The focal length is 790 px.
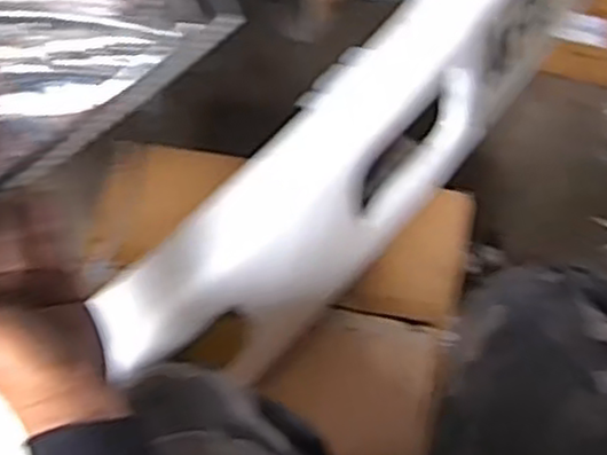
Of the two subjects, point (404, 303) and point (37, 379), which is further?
point (404, 303)

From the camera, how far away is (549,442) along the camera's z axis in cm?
53.1

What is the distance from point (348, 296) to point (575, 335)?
0.33m

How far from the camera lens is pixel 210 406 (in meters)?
0.55

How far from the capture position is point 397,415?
2.628 ft

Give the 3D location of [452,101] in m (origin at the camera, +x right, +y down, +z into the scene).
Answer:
(0.160, -0.133, 0.846)

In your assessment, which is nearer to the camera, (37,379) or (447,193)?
(37,379)

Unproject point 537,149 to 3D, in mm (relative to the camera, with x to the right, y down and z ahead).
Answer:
(355, -118, 1183)

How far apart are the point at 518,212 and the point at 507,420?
660 millimetres

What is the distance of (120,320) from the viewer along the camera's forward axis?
62.1 centimetres

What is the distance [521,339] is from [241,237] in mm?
251

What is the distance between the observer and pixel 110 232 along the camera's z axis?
93.5cm

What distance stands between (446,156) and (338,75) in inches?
6.37

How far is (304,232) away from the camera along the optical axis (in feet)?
2.41

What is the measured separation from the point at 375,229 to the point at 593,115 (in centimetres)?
54.3

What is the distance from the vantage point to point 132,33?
509 millimetres

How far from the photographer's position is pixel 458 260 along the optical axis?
885 millimetres

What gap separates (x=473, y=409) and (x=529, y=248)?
596mm

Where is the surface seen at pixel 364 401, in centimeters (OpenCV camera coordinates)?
(6.4, 18.2, 81.2)

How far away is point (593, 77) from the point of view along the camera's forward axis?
1.21 meters
